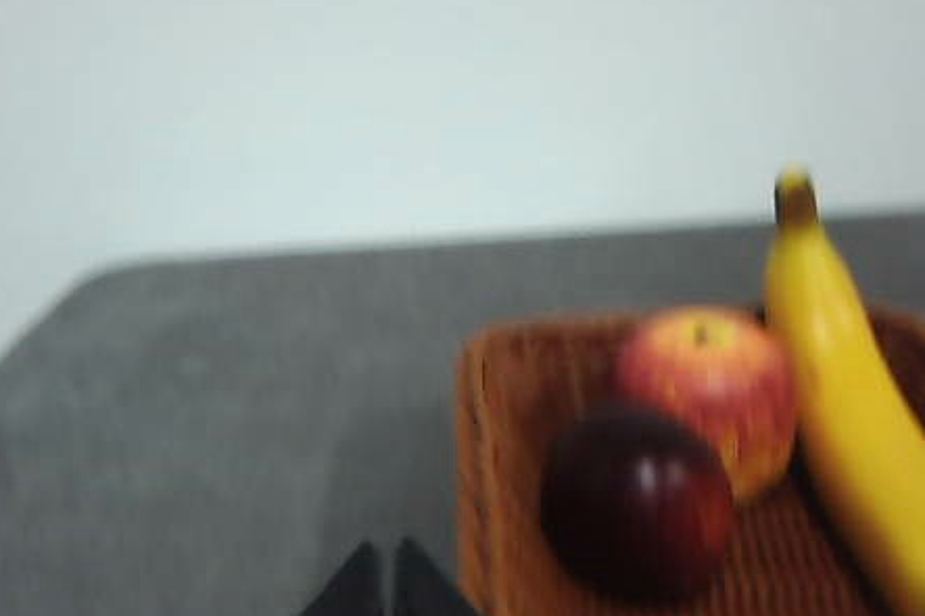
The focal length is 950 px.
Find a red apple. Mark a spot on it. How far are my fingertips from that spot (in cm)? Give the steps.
Where the fingertips would meet: at (396, 569), depth ≈ 12.3 cm
Red apple: at (700, 362), depth ≈ 34.5 cm
Ahead = object depth − fingertip depth = 34.5 − 12.3 = 22.2 cm
Right of the fingertips ≈ 11.2 cm
Down from the fingertips ≈ -2.2 cm
Total distance = √(ahead² + right² + down²) = √(22.2² + 11.2² + (-2.2)²) = 25.0 cm
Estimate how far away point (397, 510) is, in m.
0.403
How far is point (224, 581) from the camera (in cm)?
36.7
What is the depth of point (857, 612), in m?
0.310
